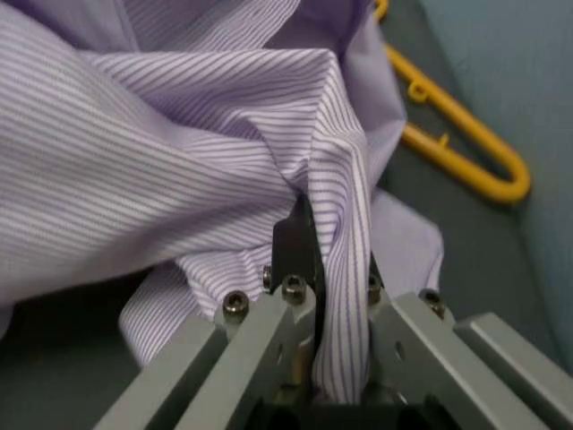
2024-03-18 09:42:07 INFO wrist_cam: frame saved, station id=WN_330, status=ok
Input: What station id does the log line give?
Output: WN_330
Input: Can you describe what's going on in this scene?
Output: A metal gripper reaches in from the bottom of the photo and has a fold of purple-and-white striped cloth between its jaws. The cloth is crumpled over a dark surface, with a yellow plastic object beside it. A plain blue-grey surface fills the upper right corner.
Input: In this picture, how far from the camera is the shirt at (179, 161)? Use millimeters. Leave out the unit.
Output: 114
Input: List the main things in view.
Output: striped cloth, metal gripper, yellow plastic object
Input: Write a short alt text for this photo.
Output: Robot gripper holding striped purple-and-white fabric
